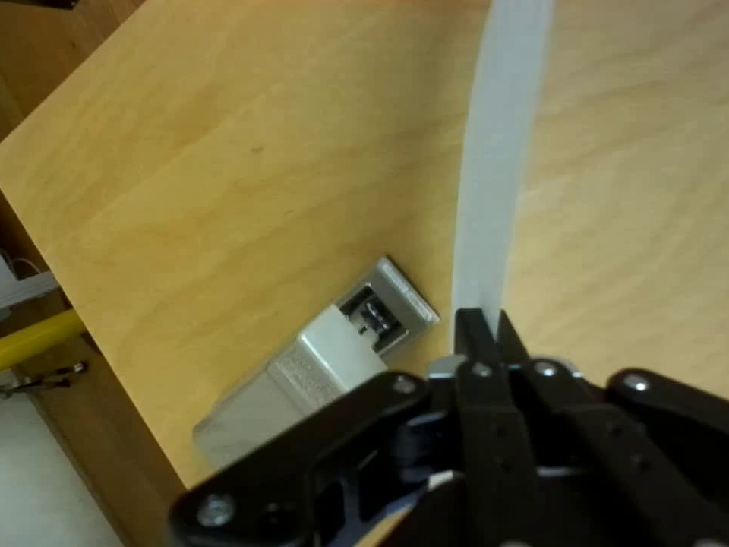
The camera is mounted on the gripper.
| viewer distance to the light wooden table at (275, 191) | 25.7cm |
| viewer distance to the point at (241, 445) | 25.7cm |
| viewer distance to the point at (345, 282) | 25.8cm |
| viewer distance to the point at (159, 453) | 169.9cm |
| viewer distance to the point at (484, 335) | 14.7cm |
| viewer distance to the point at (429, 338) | 24.8cm |
